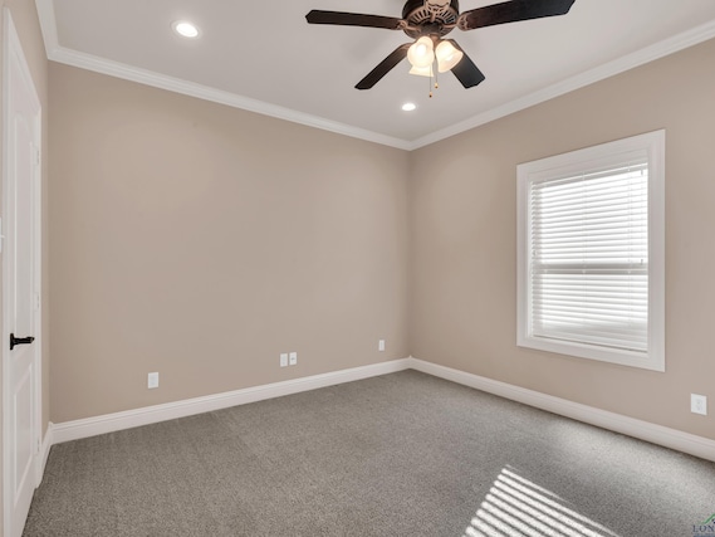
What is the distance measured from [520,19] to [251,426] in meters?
3.26

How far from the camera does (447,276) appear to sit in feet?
14.7

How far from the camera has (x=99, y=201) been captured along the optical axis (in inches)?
116

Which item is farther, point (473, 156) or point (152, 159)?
point (473, 156)

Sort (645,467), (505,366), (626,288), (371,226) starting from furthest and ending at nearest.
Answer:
(371,226), (505,366), (626,288), (645,467)

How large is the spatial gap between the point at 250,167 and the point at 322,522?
298 centimetres

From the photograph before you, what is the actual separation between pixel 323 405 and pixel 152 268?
6.39 ft

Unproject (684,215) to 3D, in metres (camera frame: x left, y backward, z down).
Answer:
(-2.28, -2.74, -0.37)

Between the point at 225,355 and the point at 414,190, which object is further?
the point at 414,190

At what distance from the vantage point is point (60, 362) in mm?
2787

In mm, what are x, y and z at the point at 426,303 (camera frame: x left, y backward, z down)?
(-847, -4754, 433)

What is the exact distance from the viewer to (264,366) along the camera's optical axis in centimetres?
378

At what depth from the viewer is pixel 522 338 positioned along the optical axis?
12.2ft

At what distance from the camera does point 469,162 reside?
166 inches

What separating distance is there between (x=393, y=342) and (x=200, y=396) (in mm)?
2358

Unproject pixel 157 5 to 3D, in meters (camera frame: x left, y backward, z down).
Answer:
(1.24, -2.36, -1.63)

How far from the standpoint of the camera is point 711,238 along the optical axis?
2625 millimetres

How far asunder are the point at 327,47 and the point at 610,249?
2.70 metres

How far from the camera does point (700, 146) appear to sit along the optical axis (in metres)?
2.67

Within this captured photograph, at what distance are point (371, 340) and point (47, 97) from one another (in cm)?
371

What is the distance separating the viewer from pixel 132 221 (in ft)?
10.1

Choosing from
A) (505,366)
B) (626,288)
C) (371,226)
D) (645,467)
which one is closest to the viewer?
(645,467)

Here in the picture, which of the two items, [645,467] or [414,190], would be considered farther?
[414,190]
